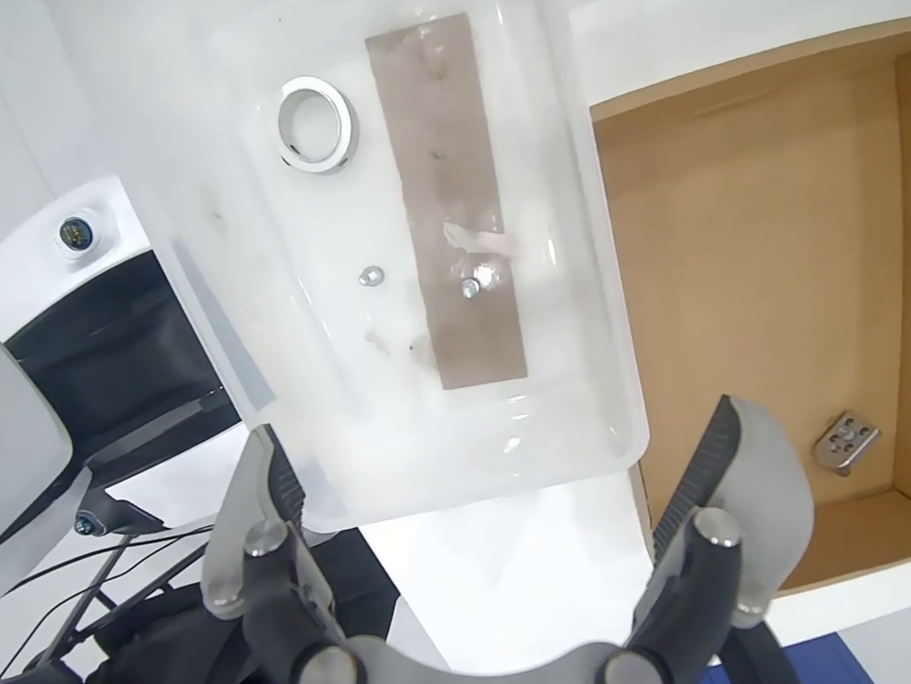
Question: Suppose a tracker confused the two and placed the brown strip at the metal bracket's location. In the image, is its error toward the left or right?
Answer: Right

Question: Loading items starting from the right side of the image, is the brown strip loaded after or before the metal bracket?
Answer: After

Question: Which would hide a smaller part of the camera image when carried close to the lens, the metal bracket or the brown strip?
Answer: The metal bracket

Question: Would a line sliding down from the top of the photo reach the brown strip before the metal bracket?
Answer: Yes

Question: Would the metal bracket overhang the gripper less than the brown strip does?
Answer: Yes

